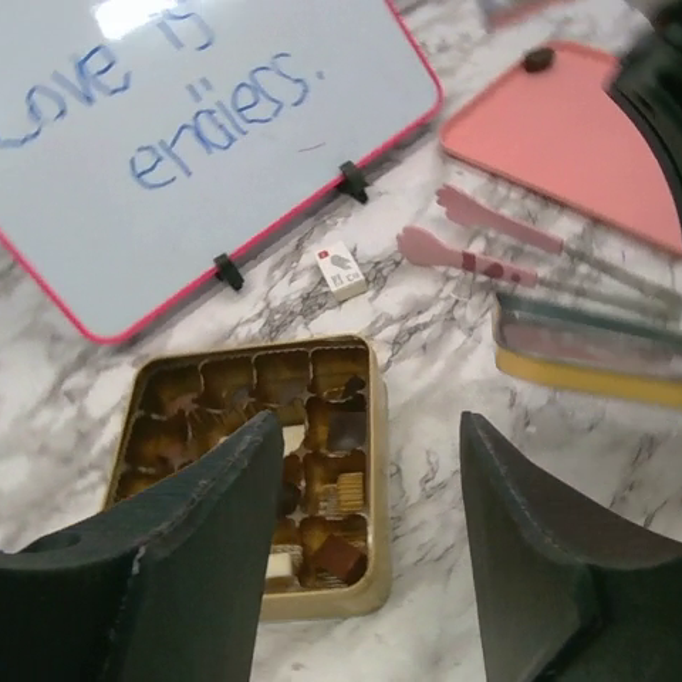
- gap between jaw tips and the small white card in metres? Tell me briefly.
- Roughly 0.402 m.
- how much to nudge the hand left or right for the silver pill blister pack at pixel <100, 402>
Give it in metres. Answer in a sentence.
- I don't see any silver pill blister pack in this image.
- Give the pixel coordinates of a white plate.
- I can't answer that: there isn't a white plate in the photo.
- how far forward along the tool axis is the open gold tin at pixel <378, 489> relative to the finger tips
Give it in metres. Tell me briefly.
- Something like 0.100 m.
